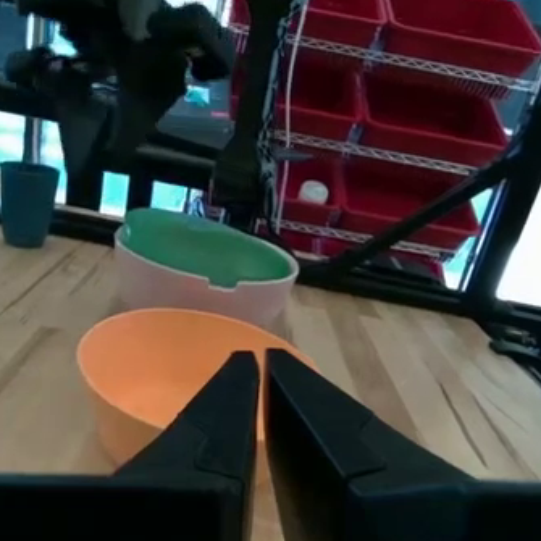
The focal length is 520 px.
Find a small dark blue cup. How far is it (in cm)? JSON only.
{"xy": [28, 204], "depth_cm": 68.4}
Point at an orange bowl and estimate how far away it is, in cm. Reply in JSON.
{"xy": [167, 372], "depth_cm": 42.8}
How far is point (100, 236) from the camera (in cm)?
79.3
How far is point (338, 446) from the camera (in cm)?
6.5
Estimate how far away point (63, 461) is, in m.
0.340
